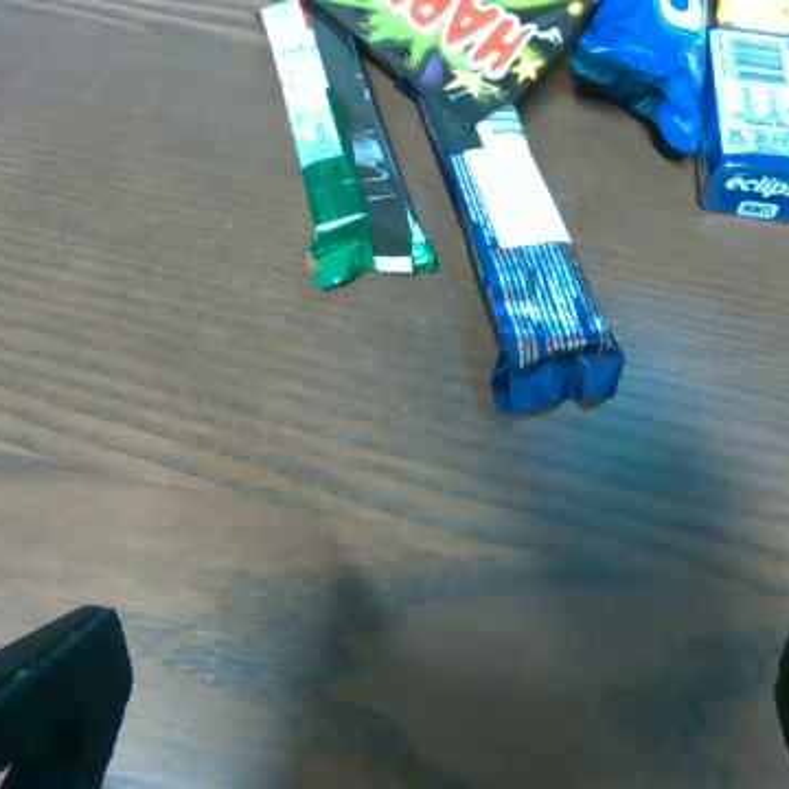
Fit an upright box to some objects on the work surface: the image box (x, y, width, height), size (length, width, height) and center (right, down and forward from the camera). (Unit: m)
blue snack bar: [419, 101, 206, 313]; [0.105, 0.035, 0.021]; [0.036, -0.044, 0.218] m

